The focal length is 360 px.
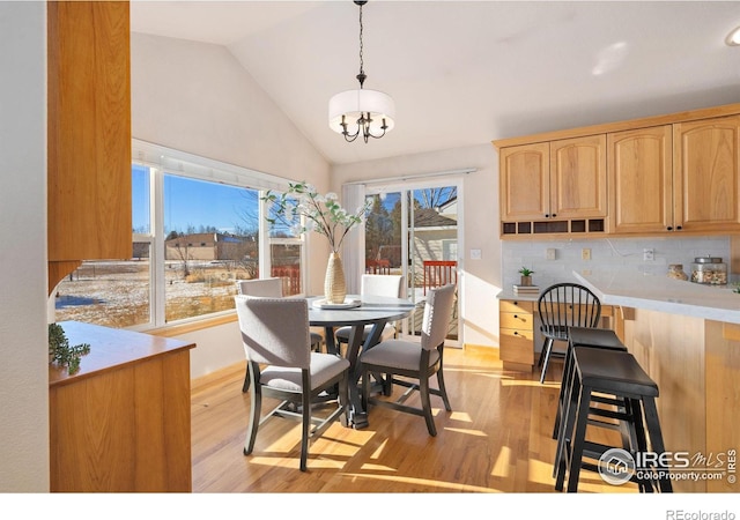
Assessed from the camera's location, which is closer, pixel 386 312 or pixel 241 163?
pixel 386 312

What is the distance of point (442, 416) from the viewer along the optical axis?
2.49 m

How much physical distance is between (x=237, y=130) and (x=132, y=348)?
2701mm

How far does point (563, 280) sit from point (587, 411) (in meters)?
2.51

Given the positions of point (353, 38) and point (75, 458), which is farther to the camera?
point (353, 38)

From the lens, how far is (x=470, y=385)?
307 cm

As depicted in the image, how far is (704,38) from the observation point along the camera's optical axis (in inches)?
101

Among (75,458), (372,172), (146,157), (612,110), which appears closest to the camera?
(75,458)

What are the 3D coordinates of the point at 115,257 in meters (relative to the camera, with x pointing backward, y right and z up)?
(-1.08, -0.77, 0.01)

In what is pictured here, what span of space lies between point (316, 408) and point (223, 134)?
2.50 metres

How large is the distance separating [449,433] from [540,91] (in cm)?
297

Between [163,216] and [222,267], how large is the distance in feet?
2.38

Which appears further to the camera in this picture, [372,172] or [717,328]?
[372,172]

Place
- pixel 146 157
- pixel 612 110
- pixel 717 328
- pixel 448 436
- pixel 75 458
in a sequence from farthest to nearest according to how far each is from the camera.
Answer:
pixel 612 110, pixel 146 157, pixel 448 436, pixel 717 328, pixel 75 458

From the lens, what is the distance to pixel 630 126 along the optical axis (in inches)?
121

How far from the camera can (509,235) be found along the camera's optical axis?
3594 millimetres

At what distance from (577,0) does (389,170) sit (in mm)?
2458

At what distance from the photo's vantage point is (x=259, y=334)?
6.41ft

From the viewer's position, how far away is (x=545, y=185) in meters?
3.42

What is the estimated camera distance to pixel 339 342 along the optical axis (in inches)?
119

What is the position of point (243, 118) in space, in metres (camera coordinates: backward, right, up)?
(-3.45, -1.22, 1.37)

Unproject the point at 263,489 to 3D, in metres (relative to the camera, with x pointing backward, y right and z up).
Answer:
(-1.73, -0.52, -1.11)

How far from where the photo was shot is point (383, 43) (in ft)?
9.70
